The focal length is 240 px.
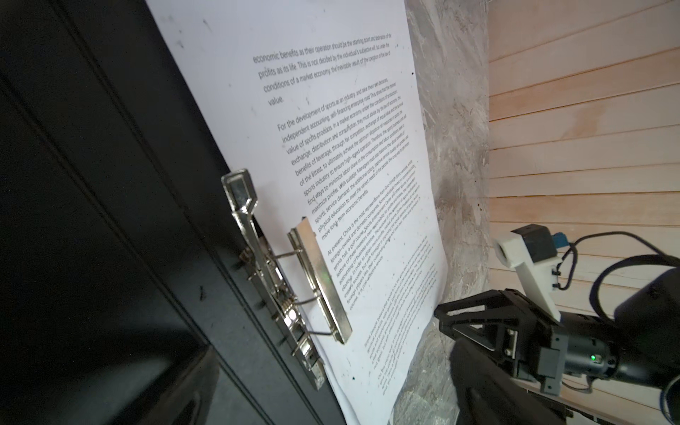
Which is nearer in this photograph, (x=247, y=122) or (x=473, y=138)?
(x=247, y=122)

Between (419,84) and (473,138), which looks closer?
(419,84)

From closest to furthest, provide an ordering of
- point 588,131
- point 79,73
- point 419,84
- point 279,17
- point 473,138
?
1. point 79,73
2. point 279,17
3. point 419,84
4. point 473,138
5. point 588,131

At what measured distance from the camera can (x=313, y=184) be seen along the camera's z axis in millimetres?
139

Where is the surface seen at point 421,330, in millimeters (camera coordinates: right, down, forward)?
(102, 121, 274)

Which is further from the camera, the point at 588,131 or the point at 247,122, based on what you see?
the point at 588,131

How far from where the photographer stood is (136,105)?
0.079 meters

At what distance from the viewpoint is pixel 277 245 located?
12.2 centimetres

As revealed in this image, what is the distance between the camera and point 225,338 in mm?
103

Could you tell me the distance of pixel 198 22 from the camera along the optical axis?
92mm

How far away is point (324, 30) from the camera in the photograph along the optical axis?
14.3 centimetres

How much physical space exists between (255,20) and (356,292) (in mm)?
160

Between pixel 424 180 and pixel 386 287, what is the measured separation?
0.127 meters

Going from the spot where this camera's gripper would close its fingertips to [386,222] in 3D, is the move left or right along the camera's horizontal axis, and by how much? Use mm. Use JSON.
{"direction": "right", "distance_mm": 46}

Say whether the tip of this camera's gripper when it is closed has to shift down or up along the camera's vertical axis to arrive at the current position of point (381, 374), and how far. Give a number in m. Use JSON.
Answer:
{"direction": "down", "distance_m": 0.075}

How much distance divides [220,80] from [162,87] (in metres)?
0.023

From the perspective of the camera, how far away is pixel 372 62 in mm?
182

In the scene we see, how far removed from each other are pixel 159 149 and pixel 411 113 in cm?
22.1

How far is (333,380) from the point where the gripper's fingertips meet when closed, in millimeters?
80

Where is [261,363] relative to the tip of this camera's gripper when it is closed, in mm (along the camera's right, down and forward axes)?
(-35, 16, 23)

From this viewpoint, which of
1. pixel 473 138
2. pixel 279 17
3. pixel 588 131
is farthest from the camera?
pixel 588 131

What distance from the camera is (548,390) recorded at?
221 millimetres

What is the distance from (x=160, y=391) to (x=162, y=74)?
96mm

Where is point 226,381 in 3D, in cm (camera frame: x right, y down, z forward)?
(-4.7, 6.7, 10.4)

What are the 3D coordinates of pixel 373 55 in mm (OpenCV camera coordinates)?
(31, -117, 183)

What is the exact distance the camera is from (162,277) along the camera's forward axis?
0.281 ft

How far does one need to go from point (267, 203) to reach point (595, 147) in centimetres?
72.7
